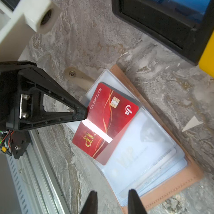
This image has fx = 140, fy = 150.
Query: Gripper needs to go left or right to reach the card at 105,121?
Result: left
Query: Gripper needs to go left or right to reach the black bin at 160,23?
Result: right
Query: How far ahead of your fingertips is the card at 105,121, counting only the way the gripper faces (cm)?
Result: 8.5
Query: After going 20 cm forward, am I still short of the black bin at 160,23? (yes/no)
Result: no
